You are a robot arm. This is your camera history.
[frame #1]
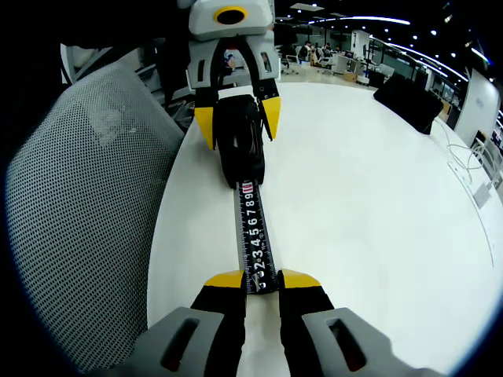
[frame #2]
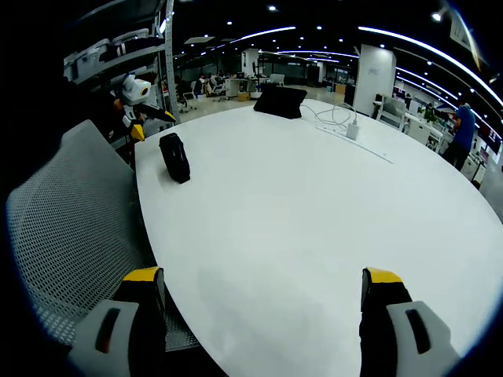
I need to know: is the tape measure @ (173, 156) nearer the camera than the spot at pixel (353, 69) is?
Yes.
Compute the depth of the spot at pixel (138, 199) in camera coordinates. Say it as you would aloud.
Thirty centimetres.
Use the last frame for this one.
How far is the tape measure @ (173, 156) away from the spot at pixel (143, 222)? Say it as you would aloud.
Fourteen centimetres.
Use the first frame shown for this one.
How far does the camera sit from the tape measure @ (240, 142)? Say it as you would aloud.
Fifteen centimetres.
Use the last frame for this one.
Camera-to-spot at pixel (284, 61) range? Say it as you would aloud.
Four hundred seventy-five centimetres.
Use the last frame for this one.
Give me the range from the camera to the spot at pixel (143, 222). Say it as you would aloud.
Twenty-six centimetres.
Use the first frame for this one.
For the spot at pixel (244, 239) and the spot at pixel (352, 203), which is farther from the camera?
The spot at pixel (352, 203).
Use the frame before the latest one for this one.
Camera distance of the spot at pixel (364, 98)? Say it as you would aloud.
Thirty-nine centimetres.
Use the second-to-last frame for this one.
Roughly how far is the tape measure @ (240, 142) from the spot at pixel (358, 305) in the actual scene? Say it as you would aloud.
Eighteen centimetres.
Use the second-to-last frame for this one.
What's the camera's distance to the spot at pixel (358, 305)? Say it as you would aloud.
Ten centimetres.
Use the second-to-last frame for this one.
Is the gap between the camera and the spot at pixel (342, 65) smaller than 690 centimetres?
Yes.
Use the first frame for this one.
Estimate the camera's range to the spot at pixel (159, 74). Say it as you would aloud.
Seventy-seven centimetres.
